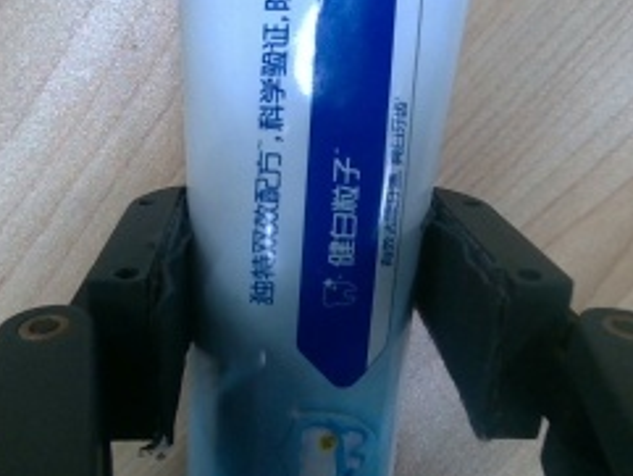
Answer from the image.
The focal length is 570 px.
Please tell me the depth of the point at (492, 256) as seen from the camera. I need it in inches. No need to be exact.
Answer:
3 inches
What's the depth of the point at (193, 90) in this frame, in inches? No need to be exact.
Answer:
3 inches
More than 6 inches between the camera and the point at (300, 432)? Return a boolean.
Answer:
false
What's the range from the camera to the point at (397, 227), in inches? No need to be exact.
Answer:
3 inches
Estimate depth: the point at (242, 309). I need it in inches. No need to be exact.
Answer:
3 inches
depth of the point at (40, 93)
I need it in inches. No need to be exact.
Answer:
4 inches
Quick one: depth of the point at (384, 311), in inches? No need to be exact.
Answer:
3 inches
